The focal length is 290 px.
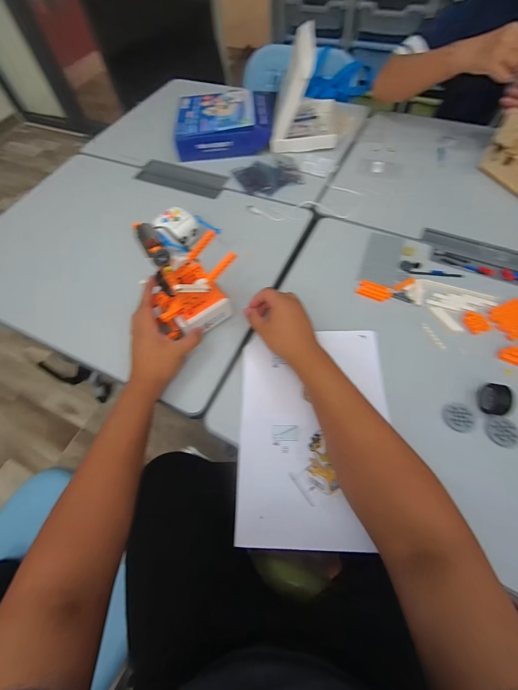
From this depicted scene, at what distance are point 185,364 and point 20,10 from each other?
244.8 cm

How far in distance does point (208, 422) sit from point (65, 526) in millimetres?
196

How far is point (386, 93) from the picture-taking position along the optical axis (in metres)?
0.74

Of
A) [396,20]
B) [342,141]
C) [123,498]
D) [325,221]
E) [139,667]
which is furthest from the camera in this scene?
[396,20]

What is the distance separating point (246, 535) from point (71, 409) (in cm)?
105.1

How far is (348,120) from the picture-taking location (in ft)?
2.60

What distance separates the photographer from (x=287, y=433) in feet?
1.37

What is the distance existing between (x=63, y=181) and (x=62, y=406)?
0.82 metres

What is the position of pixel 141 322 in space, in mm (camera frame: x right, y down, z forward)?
(-177, -34, 440)

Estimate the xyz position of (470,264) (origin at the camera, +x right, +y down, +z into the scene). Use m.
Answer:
(0.394, -0.150, 0.543)

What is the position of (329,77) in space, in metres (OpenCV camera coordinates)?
(0.235, -0.894, 0.972)

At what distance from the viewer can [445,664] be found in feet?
0.75

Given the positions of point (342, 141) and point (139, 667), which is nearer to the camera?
point (139, 667)

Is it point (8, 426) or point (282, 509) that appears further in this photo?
point (8, 426)

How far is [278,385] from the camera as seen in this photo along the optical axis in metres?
0.45

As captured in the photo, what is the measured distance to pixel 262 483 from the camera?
0.39 metres

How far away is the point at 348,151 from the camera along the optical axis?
0.73 meters

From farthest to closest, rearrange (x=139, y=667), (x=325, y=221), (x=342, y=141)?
(x=342, y=141)
(x=325, y=221)
(x=139, y=667)

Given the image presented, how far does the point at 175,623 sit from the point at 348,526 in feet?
1.14

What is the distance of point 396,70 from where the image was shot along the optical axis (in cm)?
71.4

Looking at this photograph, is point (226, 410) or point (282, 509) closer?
point (282, 509)

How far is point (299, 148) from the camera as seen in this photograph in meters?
0.73

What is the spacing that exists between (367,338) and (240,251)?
31.8 cm
